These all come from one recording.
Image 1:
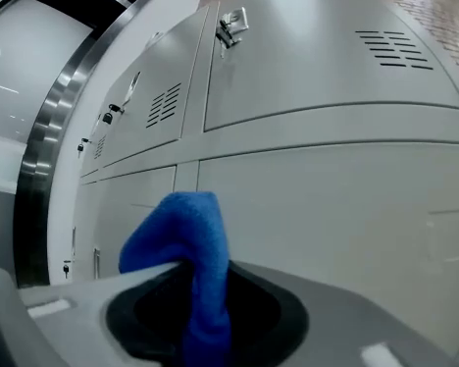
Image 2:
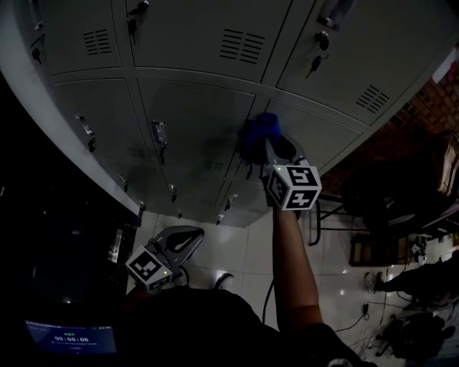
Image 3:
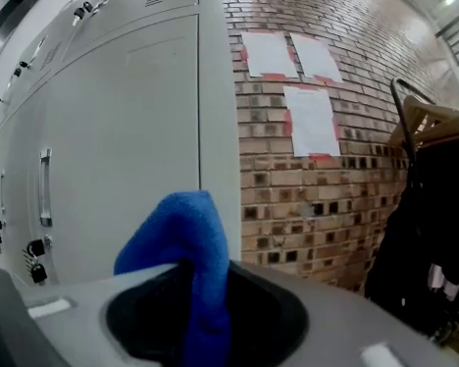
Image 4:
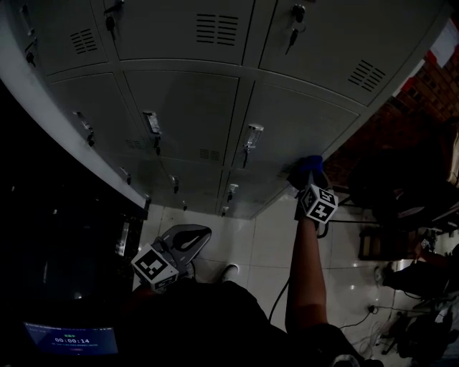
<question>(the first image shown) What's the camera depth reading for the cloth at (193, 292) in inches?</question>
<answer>3.4 inches</answer>
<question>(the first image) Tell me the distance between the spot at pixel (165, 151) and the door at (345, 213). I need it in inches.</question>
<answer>7.2 inches</answer>
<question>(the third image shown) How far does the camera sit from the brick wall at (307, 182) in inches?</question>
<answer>21.4 inches</answer>
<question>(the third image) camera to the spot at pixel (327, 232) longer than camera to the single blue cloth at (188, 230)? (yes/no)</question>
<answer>yes</answer>
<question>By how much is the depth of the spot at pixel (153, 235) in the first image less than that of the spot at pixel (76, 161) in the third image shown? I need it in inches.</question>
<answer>0.8 inches</answer>
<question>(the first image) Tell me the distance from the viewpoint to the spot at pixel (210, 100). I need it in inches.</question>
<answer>6.0 inches</answer>
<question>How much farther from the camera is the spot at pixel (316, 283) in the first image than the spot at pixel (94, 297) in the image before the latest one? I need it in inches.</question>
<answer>2.2 inches</answer>
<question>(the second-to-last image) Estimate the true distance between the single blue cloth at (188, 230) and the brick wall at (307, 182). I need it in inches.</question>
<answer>22.0 inches</answer>
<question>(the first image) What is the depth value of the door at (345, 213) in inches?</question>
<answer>3.2 inches</answer>
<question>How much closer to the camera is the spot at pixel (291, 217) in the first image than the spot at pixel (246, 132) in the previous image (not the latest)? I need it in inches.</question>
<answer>17.7 inches</answer>
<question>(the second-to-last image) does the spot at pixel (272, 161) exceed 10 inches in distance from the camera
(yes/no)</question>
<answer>yes</answer>
